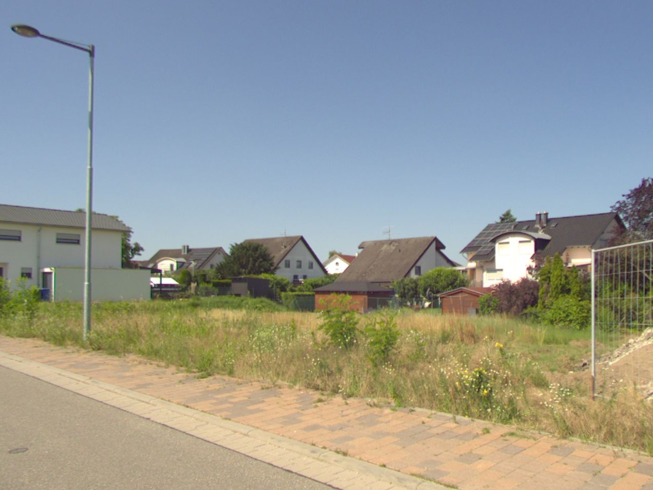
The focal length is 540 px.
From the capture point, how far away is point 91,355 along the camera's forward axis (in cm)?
1068

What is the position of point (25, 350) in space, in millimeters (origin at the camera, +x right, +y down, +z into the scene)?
(-6412, 2213, 11963)

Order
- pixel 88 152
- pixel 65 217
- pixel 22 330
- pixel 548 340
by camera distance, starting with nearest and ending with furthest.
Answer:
pixel 88 152 < pixel 22 330 < pixel 548 340 < pixel 65 217

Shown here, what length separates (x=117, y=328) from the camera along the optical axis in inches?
477

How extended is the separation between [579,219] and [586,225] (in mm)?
1822

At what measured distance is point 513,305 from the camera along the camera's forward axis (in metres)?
35.6

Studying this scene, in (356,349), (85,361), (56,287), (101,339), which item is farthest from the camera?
(56,287)

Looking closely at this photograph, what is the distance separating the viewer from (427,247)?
230ft

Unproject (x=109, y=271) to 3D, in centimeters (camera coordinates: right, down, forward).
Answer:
(-1616, 200, 4174)

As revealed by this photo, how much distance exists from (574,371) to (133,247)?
70922 mm

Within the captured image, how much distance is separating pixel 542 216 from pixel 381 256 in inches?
894

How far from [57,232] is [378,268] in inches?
1597

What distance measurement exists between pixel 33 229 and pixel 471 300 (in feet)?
106

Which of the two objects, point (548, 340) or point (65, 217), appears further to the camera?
point (65, 217)

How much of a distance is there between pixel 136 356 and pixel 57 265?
3592cm

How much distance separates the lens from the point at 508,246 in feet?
187

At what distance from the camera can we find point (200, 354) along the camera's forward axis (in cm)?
1022

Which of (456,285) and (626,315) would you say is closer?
(626,315)

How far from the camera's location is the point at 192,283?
69.4m

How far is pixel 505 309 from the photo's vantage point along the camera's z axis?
34243mm

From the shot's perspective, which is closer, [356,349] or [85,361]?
[356,349]

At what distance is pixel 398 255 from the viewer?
2848 inches

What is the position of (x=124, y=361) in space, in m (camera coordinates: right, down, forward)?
(-3.61, 2.05, 9.93)
